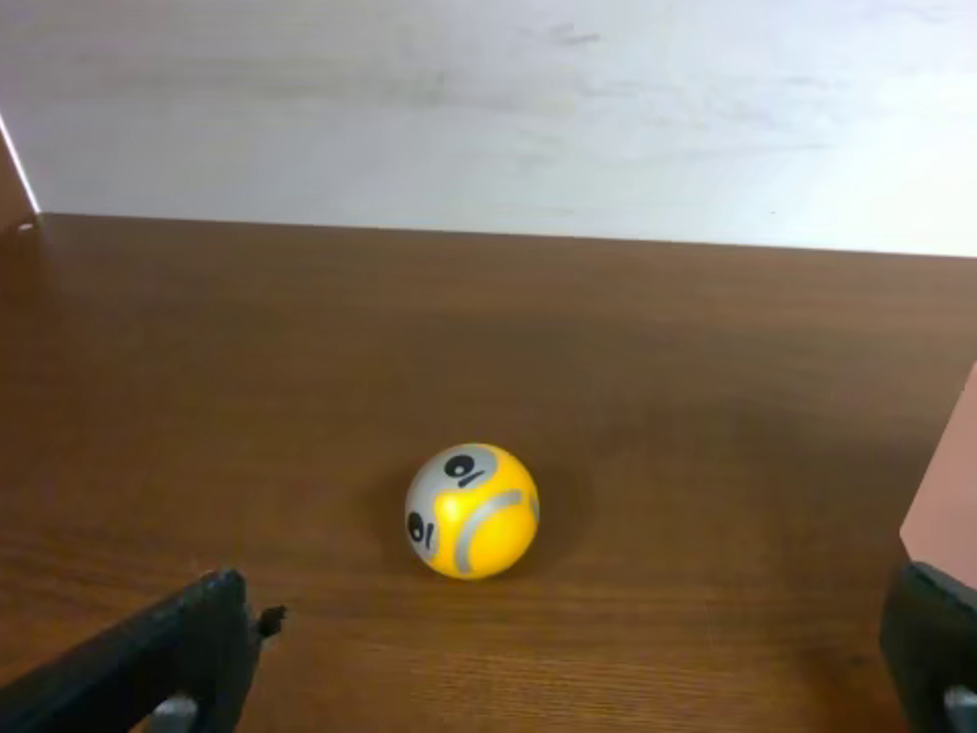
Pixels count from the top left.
the yellow ball at (473, 497) ahead of fingertips along the gripper's axis - 6 inches
the yellow ball at (473, 497) lateral side vs the fingertips - left
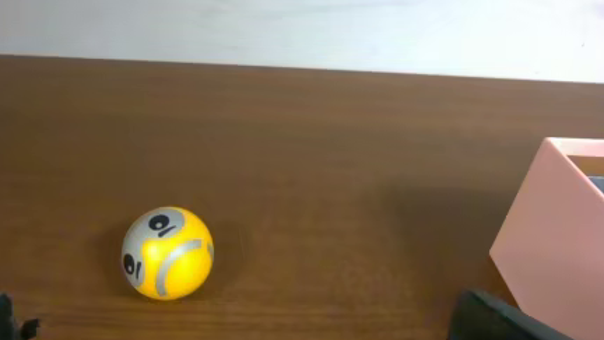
the box at (593, 280) ahead of fingertips along the gripper's axis - 4 inches
the box at (593, 280) lateral side vs the fingertips - right
